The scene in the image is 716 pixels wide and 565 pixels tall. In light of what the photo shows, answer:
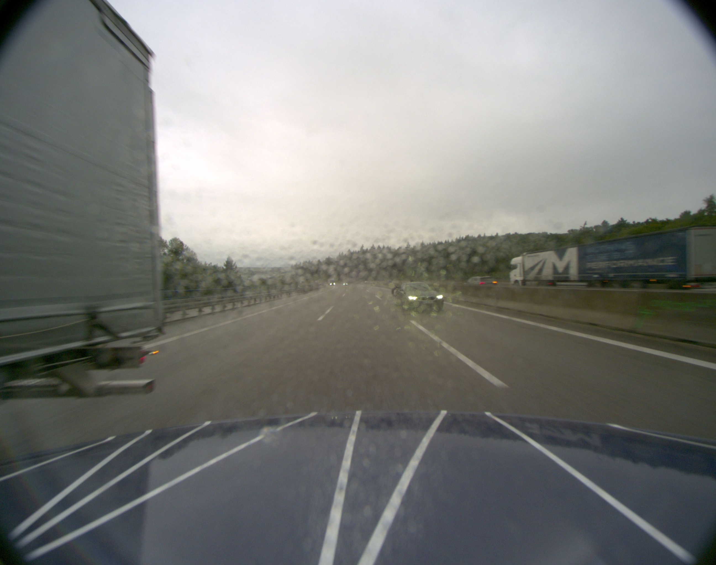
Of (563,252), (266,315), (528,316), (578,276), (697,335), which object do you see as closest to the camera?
(697,335)

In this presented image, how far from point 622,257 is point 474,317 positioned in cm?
1550

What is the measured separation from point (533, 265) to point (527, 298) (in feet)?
66.3

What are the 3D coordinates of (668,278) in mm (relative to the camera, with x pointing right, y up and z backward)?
(18330, 410, -14898)

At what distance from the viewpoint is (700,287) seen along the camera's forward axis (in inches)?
536

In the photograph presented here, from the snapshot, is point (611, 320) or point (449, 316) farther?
point (449, 316)

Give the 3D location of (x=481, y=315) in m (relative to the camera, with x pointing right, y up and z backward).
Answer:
(5.39, -1.33, -11.07)

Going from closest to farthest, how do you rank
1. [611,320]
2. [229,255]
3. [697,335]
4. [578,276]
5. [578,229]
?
[697,335] → [611,320] → [578,276] → [578,229] → [229,255]

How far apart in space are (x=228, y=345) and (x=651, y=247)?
23.9 m

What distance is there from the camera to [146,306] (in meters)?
2.51

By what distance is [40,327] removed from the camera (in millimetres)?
1627

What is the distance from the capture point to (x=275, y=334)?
8408mm

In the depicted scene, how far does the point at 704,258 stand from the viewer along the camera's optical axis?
13333 mm

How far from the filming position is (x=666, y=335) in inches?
211

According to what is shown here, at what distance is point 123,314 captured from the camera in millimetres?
2267

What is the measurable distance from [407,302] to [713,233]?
1604 centimetres

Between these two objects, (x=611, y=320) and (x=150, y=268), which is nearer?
(x=150, y=268)

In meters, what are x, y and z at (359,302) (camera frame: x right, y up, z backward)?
(0.00, -1.36, -19.55)

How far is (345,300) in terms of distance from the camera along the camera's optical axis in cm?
2292

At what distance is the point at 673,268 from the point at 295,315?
2186cm

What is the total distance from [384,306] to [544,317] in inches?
351

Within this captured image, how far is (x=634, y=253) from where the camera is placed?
54.6 ft

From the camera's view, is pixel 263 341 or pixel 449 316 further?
pixel 449 316
